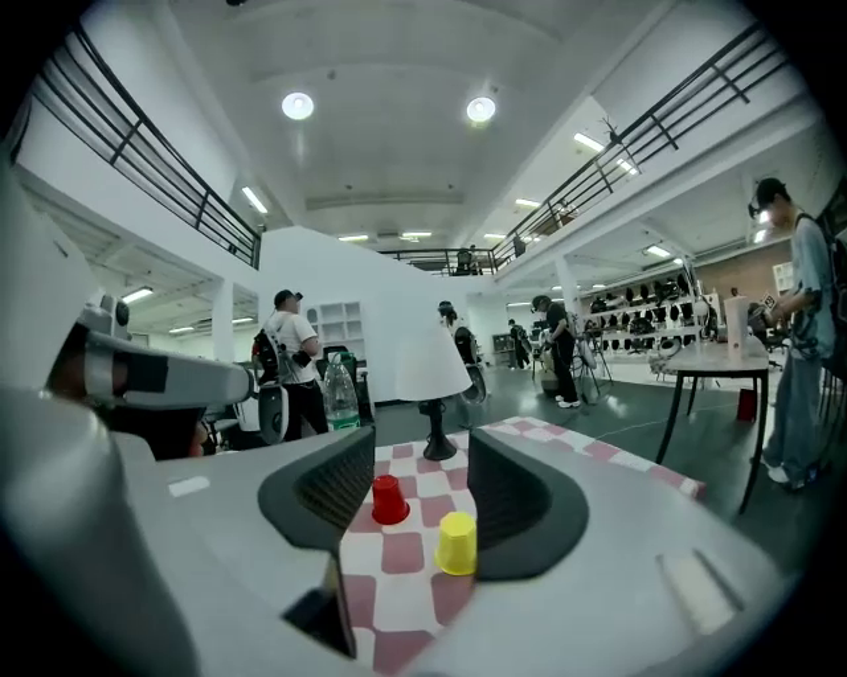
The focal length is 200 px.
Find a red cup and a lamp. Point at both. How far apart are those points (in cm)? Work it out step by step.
Red cup: at (389, 504), depth ≈ 28.3 cm
Lamp: at (430, 372), depth ≈ 45.3 cm
Offset across the image ≈ 22.2 cm
Depth offset = 45.3 − 28.3 = 17.0 cm
Distance = √(offset across the image² + depth offset²) = √(22.2² + 17.0²) = 28.0 cm
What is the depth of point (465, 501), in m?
0.314
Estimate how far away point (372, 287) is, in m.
3.137
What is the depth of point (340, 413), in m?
0.445
